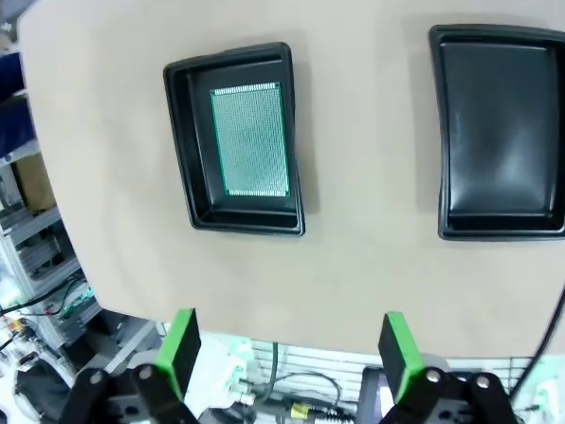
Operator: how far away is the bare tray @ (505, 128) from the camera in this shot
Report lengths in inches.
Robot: approximately 10.1 in
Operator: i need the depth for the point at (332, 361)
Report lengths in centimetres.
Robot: approximately 63.7 cm
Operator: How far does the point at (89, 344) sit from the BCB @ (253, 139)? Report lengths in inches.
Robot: approximately 95.0 in
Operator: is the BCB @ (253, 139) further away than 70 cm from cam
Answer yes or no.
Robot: no
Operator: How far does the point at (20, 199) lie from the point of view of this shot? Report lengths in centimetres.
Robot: approximately 160.7 cm
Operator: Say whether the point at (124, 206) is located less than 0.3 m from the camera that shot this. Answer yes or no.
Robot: no
